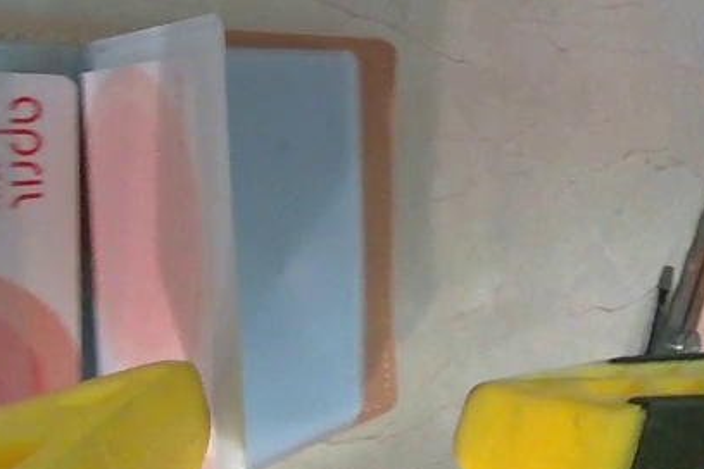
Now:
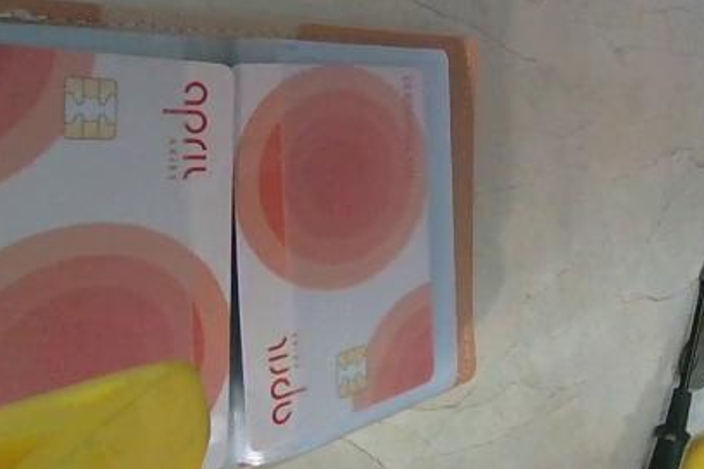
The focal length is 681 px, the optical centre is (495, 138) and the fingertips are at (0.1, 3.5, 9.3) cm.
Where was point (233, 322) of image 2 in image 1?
[82, 365]
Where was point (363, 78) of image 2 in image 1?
[247, 86]
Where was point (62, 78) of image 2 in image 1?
out of view
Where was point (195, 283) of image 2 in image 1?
[31, 325]
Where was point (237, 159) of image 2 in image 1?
[83, 183]
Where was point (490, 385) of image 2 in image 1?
[417, 411]
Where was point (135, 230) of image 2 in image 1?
out of view
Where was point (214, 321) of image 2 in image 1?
[58, 364]
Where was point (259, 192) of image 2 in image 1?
[113, 219]
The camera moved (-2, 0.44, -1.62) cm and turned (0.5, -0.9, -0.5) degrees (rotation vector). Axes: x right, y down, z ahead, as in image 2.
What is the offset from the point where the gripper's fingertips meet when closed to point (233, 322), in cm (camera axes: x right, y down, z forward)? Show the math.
In image 1: (82, 365)
Lens distortion: small
Without the rotation = (82, 365) rotated by (-0.5, 0.9, 0.5) degrees = (93, 366)
Disparity in x = 93 − 233 = -140 px
Pixels from centre = 93 − 495 = -402 px
Depth = (focal length × move right − pixels from centre × move ahead) ÷ disparity = (681 × (-2) − (-402) × (-1.62)) ÷ (-140) = (-1362 − 651.24) ÷ (-140) = -2013.24 ÷ (-140) = 14.4 cm
Right of the camera = (x − centre x) × depth ÷ focal length = (233 − 495) × 14.4 ÷ 681 = -5.5 cm
Down from the camera = (y − centre y) × depth ÷ focal length = (322 − 138) × 14.4 ÷ 681 = 3.9 cm
From the fingertips = (right, down, depth) − fingertips = (-5.5, 3.9, 14.4) − (0.1, 3.5, 9.3) = (-5.6, 0.4, 5.1) cm
Would closing now pinch that exact spot? no
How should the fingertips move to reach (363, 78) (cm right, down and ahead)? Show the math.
In image 1: (247, 86)
Lens distortion: small
Without the rotation = (247, 86) rotated by (-0.5, 0.9, 0.5) degrees = (260, 90)
Disparity in x = 260 − 363 = -103 px
Pixels from centre = 260 − 495 = -235 px
Depth = (focal length × move right − pixels from centre × move ahead) ÷ disparity = (681 × (-2) − (-235) × (-1.62)) ÷ (-103) = (-1362 − 380.7) ÷ (-103) = -1742.7 ÷ (-103) = 16.9 cm
Right of the camera = (x − centre x) × depth ÷ focal length = (363 − 495) × 16.9 ÷ 681 = -3.3 cm
Down from the camera = (y − centre y) × depth ÷ focal length = (78 − 138) × 16.9 ÷ 681 = -1.5 cm
From the fingertips = (right, down, depth) − fingertips = (-3.3, -1.5, 16.9) − (0.1, 3.5, 9.3) = (-3.4, -5.0, 7.6) cm
Would closing now pinch that exact spot? no
